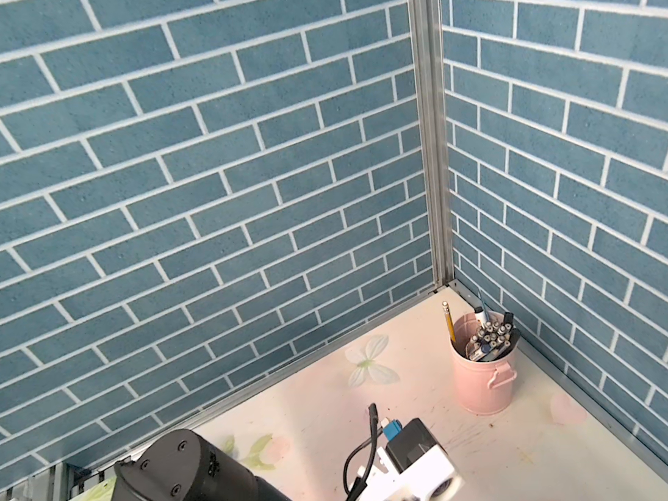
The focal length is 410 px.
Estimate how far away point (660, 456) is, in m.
0.55
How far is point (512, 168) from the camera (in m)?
0.57
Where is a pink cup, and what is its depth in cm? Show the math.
Pixel: (484, 382)
Edges: (454, 366), (509, 360)
Size in pixels = √((509 - 454)² + (366 - 360)²) = 55 px
Real size ≈ 7.4 cm
Distance from the camera = focal length · real size / size in pixels = 410 · 7.4 / 55 = 55.2 cm
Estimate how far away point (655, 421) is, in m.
0.53
